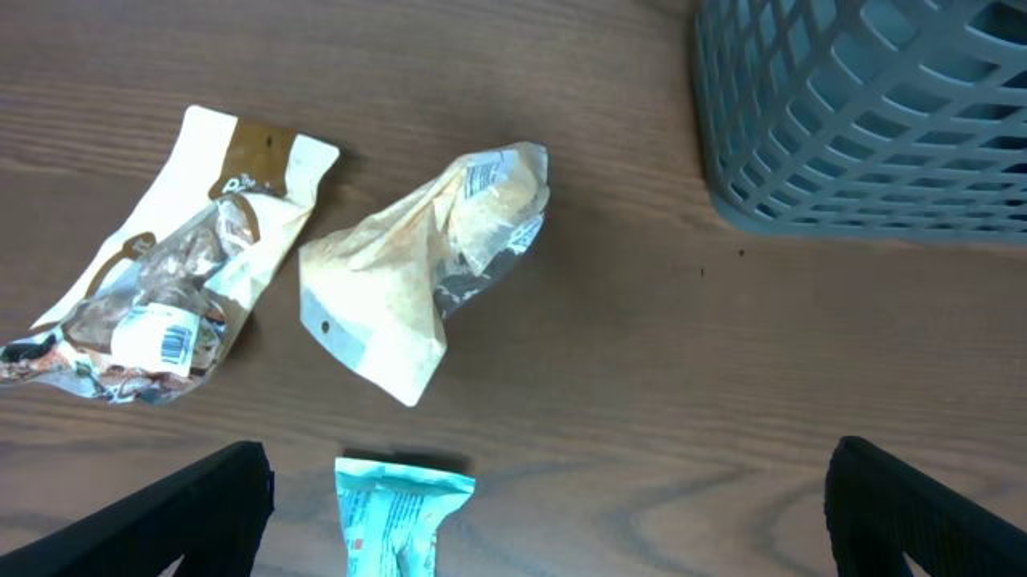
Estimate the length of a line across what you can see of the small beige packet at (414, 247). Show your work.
True size: about 17.1 cm
Opposite edges: (335, 358), (483, 152)
Size in pixels = sqrt((483 - 335)^2 + (358 - 152)^2) = 254 px
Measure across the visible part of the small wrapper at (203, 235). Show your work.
True size: about 21.2 cm
Opposite edges: (79, 394), (287, 129)
Size in pixels = sqrt((287 - 79)^2 + (394 - 129)^2) = 337 px
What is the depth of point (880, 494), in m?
0.079
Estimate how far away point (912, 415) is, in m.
0.378
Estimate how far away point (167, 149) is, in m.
0.393
